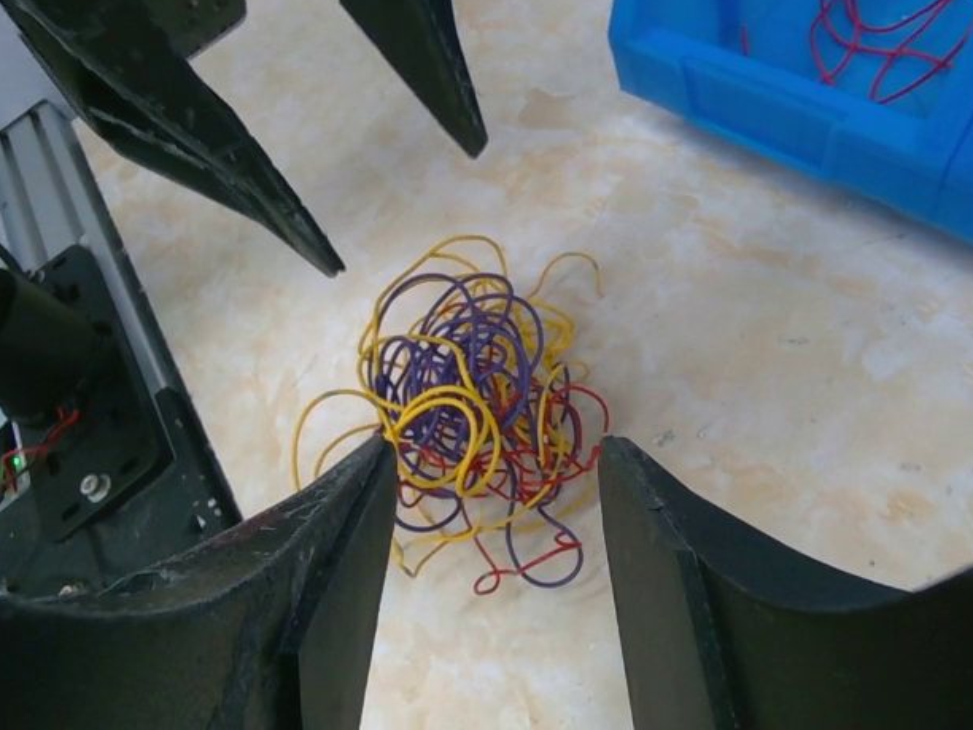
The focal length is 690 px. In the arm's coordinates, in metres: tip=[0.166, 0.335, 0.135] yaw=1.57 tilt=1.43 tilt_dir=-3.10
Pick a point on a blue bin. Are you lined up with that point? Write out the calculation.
Blue bin: at (881, 148)
Where the gripper would land if it went straight down: (609, 580)
Gap right in the image ~ 0.117 m
Gap up in the image ~ 0.123 m
Image right, in the arm's axes = (cos(yaw), sin(yaw)) = (cos(1.57), sin(1.57)) = (0.001, 1.000)
Image up, in the arm's axes = (-sin(yaw), cos(yaw)) = (-1.000, 0.001)
Move = gap right * image right + gap up * image up = 0.117 * (0.001, 1.000) + 0.123 * (-1.000, 0.001) = (-0.123, 0.117) m
Goal = tip + move = (0.166, 0.335) + (-0.123, 0.117) = (0.043, 0.452) m
Length of the move = sqrt((-0.123)**2 + 0.117**2) = 0.170 m
Lined up (within 0.02 m)? 0.170 >= 0.02, so no
